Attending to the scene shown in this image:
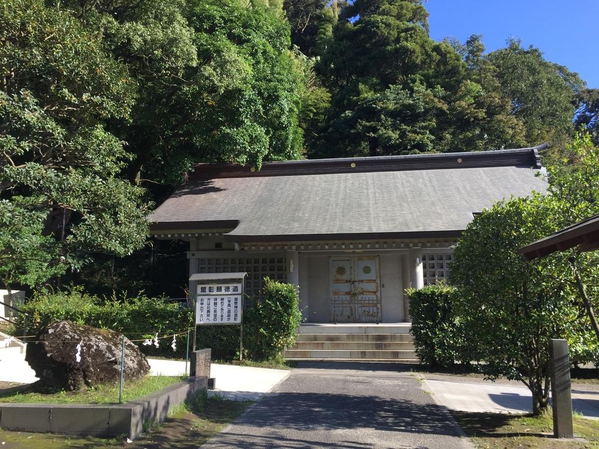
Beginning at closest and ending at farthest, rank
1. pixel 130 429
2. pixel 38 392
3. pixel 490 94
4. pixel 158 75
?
pixel 130 429, pixel 38 392, pixel 158 75, pixel 490 94

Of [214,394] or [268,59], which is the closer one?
[214,394]

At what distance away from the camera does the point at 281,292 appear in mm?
11125

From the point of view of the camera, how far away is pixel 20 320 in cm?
1226

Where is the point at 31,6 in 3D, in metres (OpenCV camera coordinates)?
(-5.61, -4.57, 9.73)

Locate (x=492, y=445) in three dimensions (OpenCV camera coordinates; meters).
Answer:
(2.22, 2.54, 5.35)

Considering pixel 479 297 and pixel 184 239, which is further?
pixel 184 239

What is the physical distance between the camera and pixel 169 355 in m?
11.5

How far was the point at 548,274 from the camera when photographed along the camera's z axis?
6.01 metres

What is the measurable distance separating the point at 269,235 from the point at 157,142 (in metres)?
8.39

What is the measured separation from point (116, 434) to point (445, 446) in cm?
369

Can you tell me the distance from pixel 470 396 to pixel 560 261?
3273 millimetres

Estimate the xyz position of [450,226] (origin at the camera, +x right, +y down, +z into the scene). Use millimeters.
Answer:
(4216, 57, 13016)

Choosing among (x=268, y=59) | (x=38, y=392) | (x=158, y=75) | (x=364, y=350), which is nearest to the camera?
(x=38, y=392)

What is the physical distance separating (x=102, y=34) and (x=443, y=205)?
11.9 meters

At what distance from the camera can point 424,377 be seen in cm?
970

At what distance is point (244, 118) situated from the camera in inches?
664

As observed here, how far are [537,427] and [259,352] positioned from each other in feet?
21.5

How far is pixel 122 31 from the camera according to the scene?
1395 centimetres

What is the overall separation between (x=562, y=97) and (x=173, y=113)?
1105 inches

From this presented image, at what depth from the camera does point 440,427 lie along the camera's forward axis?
238 inches

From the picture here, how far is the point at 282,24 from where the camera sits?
20.2m
